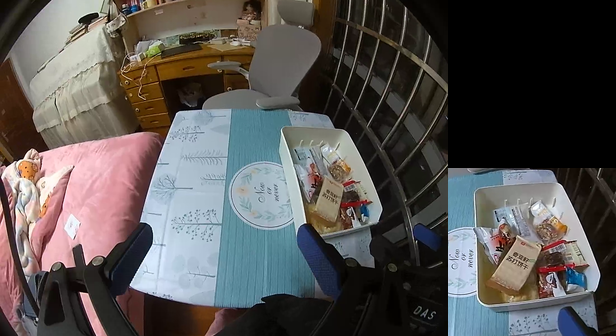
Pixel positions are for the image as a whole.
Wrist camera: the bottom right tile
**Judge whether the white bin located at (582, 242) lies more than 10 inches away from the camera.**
yes

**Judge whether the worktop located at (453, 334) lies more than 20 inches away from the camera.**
no

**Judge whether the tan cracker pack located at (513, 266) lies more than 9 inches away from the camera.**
yes

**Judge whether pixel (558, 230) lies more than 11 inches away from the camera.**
yes

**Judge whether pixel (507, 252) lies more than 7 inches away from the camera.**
yes

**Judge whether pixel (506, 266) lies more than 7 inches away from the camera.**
yes

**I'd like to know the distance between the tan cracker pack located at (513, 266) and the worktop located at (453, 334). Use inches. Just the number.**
8.0

